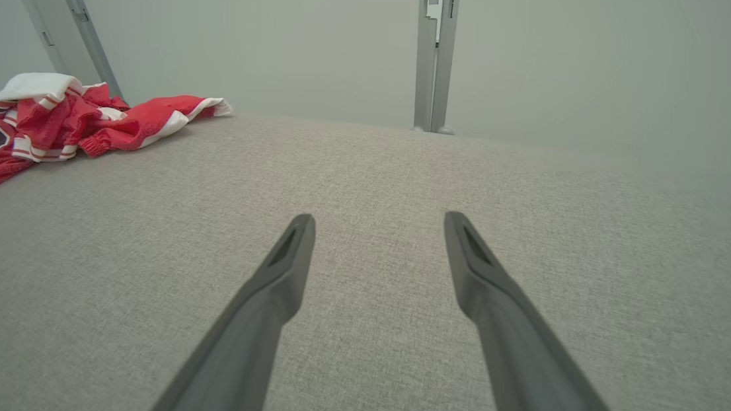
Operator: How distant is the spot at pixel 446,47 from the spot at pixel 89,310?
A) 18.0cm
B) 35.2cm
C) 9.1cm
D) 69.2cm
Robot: D) 69.2cm
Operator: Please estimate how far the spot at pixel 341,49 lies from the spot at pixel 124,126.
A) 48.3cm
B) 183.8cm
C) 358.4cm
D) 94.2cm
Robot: A) 48.3cm
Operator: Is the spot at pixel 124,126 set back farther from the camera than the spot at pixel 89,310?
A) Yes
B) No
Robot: A) Yes
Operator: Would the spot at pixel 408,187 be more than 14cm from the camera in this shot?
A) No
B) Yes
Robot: B) Yes
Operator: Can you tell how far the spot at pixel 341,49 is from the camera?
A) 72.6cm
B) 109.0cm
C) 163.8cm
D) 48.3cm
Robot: A) 72.6cm
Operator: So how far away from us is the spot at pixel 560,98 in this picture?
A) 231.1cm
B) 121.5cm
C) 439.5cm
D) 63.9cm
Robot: D) 63.9cm
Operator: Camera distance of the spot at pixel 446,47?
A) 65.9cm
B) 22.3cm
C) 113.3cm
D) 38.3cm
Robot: A) 65.9cm
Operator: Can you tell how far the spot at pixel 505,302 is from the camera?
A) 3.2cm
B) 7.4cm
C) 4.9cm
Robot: B) 7.4cm
